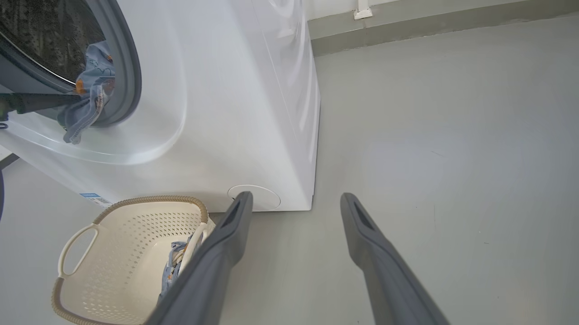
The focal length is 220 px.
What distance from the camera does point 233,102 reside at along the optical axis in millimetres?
269

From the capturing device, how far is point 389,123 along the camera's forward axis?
59.5 centimetres

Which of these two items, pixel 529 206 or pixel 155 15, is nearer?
pixel 155 15

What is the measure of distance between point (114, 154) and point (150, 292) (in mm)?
313

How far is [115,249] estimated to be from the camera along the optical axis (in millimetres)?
487

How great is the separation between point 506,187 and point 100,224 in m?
0.829

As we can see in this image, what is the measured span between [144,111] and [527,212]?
2.152 ft

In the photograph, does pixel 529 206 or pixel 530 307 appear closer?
pixel 530 307

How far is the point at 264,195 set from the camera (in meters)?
0.442

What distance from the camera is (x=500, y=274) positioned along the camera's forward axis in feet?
1.066

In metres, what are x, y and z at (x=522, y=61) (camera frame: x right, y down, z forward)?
(0.670, -0.290, 0.604)

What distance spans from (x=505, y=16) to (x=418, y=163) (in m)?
0.719

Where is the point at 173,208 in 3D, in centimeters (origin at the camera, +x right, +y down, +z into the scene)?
(-24.6, 10.1, 46.4)

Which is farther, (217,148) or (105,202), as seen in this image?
(105,202)

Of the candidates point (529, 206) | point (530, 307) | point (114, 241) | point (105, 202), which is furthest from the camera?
point (105, 202)

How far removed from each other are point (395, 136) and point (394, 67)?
316 millimetres

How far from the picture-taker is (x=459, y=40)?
737mm

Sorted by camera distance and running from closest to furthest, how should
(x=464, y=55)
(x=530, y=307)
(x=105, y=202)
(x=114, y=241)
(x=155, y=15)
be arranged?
1. (x=155, y=15)
2. (x=530, y=307)
3. (x=114, y=241)
4. (x=105, y=202)
5. (x=464, y=55)

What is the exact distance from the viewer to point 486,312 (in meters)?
0.301

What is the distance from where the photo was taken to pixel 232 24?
0.656 ft

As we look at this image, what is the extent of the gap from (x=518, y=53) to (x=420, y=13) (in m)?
0.338

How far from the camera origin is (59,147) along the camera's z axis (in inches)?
16.03

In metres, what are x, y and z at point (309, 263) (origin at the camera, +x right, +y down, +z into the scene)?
(0.036, 0.194, 0.417)
